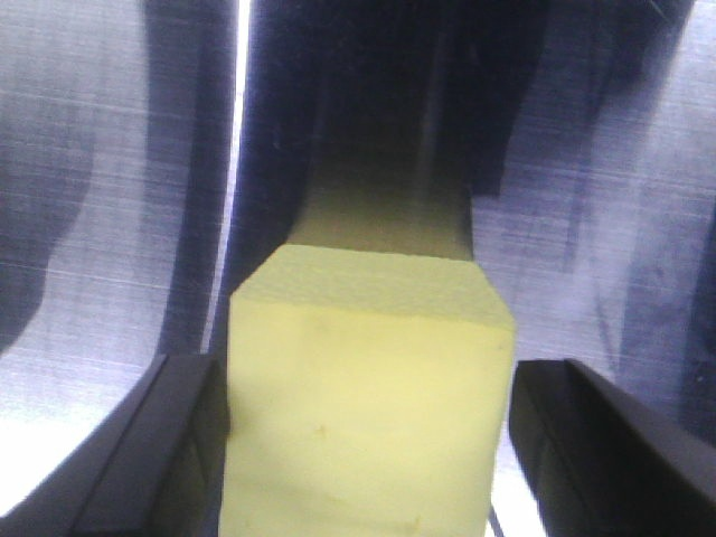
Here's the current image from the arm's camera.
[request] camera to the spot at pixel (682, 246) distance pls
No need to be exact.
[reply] 7 in
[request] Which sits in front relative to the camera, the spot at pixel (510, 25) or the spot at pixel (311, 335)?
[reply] the spot at pixel (311, 335)
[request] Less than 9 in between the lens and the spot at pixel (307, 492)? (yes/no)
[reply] yes
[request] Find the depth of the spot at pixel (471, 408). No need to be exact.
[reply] 4 in
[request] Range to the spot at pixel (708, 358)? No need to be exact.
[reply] 7 in
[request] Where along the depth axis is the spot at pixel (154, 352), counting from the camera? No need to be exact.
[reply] 7 in
